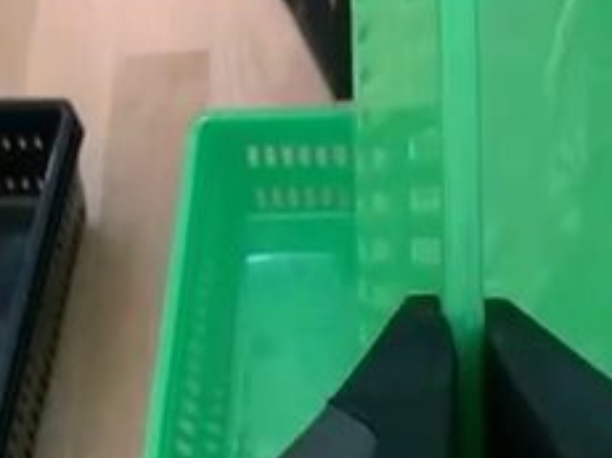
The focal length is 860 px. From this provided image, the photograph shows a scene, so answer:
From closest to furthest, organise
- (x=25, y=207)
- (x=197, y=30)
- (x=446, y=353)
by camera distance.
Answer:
(x=446, y=353) → (x=25, y=207) → (x=197, y=30)

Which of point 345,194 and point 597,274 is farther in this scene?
point 345,194

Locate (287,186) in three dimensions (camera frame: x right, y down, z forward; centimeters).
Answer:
(-0.7, -1.8, 36.6)

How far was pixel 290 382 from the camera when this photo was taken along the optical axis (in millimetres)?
347

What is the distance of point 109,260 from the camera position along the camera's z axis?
0.389 meters

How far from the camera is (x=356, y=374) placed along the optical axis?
0.086 meters

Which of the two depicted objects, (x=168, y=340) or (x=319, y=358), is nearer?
(x=168, y=340)

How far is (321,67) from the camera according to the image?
0.343 m

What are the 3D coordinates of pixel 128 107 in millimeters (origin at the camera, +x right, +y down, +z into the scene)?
(-86, -60, 429)

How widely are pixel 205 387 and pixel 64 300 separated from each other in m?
0.086

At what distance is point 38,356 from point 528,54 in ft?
0.726

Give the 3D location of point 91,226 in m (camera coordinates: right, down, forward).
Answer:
(-0.096, -0.001, 0.399)

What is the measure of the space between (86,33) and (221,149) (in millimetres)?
155

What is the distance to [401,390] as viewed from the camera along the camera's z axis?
0.079 metres

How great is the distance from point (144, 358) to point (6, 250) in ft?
0.272

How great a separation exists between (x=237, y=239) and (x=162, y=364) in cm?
8.6

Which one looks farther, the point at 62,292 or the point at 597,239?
the point at 62,292

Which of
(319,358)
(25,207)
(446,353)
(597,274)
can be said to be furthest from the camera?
(25,207)

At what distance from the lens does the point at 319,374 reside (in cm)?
34.7

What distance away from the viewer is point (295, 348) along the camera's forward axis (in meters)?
0.354

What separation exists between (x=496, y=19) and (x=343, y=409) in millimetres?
133

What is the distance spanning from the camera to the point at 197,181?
1.074 feet

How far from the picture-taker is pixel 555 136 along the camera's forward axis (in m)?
0.189
